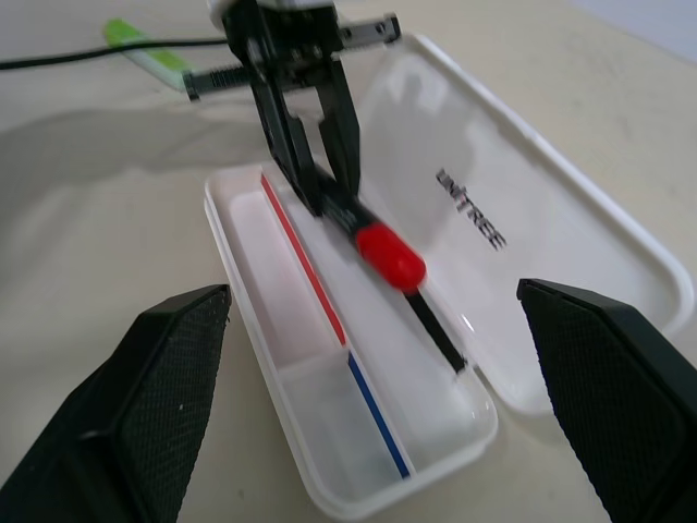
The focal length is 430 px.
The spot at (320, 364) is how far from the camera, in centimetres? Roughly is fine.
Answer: 20 centimetres
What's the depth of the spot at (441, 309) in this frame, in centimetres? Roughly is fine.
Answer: 22 centimetres
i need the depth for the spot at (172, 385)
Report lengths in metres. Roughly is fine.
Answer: 0.07 metres
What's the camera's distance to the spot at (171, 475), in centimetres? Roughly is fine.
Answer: 7 centimetres
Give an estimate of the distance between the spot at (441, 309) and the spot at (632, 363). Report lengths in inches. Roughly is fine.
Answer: 6 inches
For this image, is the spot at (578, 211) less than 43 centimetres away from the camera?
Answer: yes
